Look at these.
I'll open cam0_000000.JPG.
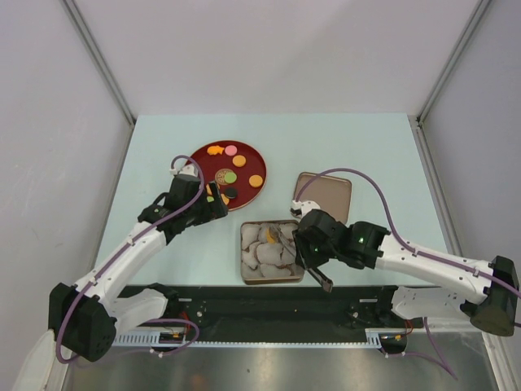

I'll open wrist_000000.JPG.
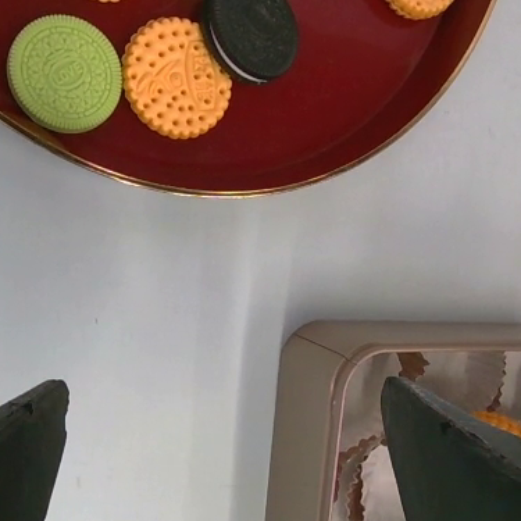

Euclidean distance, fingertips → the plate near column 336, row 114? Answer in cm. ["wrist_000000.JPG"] 17.4 centimetres in a straight line.
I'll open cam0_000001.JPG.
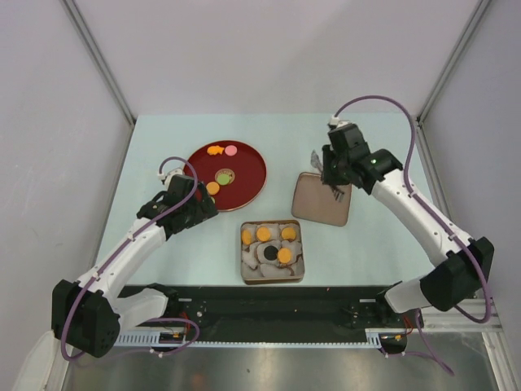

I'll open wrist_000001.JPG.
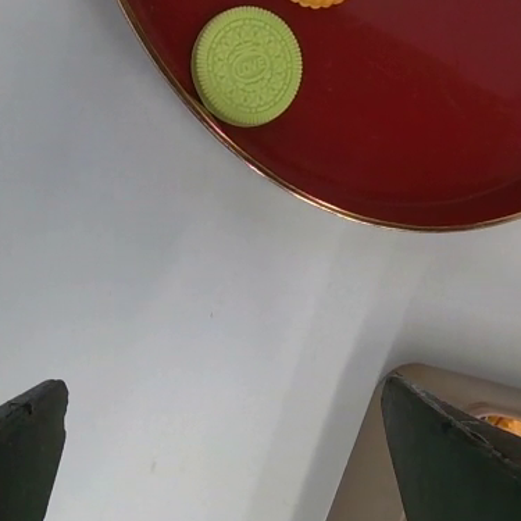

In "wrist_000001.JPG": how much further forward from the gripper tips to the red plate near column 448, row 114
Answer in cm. Roughly 15.0 centimetres ahead of the tips.
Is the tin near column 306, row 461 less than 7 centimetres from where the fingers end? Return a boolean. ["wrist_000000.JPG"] false
